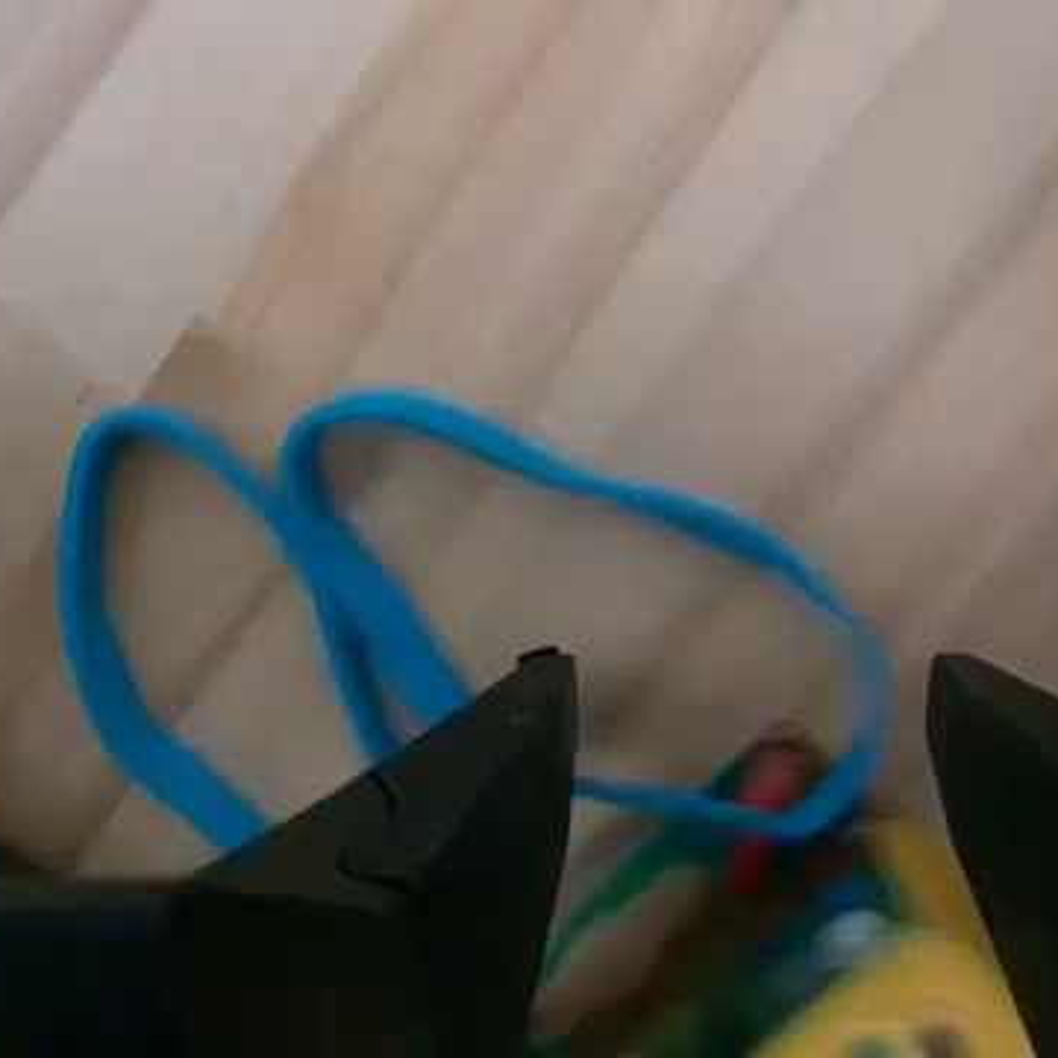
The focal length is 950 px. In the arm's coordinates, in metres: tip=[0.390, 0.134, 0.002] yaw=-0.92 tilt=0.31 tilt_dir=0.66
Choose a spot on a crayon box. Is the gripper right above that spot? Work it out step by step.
Crayon box: pixel (856, 956)
Going straight down, the gripper lands at: (757, 697)
Offset right in the image ~ 0.008 m
Offset up in the image ~ -0.022 m
Image right, in the arm's axes = (cos(yaw), sin(yaw)) = (cos(-0.92), sin(-0.92)) = (0.606, -0.796)
Image up, in the arm's axes = (-sin(yaw), cos(yaw)) = (0.796, 0.606)
Move = offset right * image right + offset up * image up = 0.008 * (0.606, -0.796) + (-0.022) * (0.796, 0.606) = (-0.013, -0.020) m
Target = tip + move = (0.390, 0.134) + (-0.013, -0.020) = (0.377, 0.114) m
Distance to move = sqrt((-0.013)**2 + (-0.020)**2) = 0.024 m
Lined up (within 0.02 m)? 0.024 >= 0.02, so no
